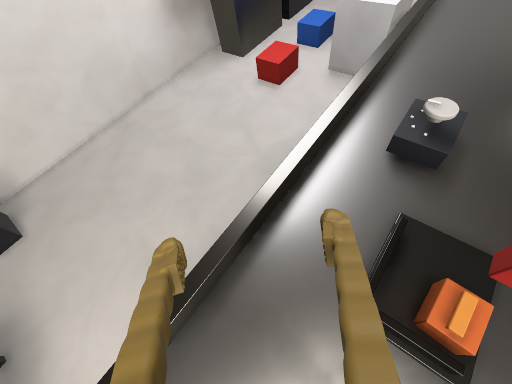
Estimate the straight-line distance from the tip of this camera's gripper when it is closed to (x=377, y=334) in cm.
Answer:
11.0

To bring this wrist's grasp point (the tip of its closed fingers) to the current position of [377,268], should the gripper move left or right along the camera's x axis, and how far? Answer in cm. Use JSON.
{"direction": "right", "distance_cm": 18.3}

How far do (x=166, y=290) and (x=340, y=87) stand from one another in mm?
2289

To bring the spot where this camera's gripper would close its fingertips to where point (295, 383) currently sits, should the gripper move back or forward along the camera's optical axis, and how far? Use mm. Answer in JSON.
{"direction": "forward", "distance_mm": 151}

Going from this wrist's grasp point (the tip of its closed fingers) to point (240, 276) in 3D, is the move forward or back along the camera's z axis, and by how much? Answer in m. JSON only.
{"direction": "forward", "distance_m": 0.237}

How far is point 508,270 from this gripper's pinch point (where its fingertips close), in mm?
222

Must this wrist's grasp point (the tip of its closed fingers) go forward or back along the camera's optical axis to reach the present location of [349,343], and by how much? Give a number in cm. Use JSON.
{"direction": "back", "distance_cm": 10.4}

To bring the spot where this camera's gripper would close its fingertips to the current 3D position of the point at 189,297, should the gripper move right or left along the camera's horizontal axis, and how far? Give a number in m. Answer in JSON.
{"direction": "left", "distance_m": 0.096}

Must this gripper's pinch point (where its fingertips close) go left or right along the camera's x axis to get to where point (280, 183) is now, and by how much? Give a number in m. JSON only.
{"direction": "right", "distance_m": 0.048}

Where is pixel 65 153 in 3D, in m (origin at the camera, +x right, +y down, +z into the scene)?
(-1.601, -0.324, 1.990)

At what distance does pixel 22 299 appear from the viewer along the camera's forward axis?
1.37m

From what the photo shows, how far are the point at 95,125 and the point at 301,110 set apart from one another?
5.870 ft

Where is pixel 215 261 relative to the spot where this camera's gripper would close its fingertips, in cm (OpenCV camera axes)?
(-6.2, 7.7, 20.5)

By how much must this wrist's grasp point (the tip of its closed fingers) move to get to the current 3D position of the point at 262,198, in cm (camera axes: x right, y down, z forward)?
(1.4, -2.2, 25.7)

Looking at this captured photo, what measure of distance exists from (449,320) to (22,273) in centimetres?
207.8

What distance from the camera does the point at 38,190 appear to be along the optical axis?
6.002 feet

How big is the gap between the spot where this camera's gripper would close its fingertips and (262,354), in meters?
0.27

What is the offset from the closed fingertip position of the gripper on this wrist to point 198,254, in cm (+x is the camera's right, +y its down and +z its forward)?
(-33.5, 33.3, 121.8)

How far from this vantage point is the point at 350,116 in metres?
0.58

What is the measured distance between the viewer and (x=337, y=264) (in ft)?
0.35
